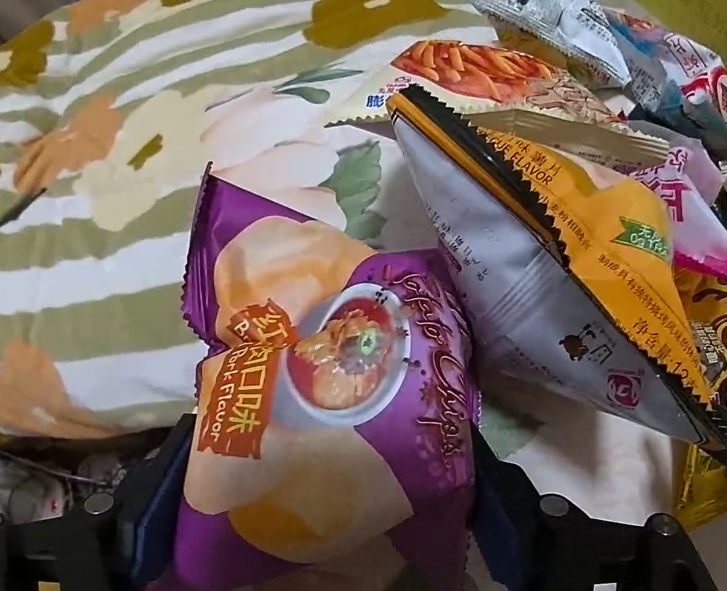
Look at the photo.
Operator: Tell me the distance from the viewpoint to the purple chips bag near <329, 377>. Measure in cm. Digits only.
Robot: 8.8
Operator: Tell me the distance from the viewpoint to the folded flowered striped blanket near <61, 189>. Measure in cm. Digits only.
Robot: 51.6
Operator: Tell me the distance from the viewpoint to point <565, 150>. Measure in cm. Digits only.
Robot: 12.3
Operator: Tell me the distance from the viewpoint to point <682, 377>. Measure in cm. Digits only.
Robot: 7.0
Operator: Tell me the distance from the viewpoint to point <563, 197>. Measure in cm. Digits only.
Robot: 8.8
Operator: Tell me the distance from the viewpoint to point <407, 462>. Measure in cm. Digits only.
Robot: 7.8
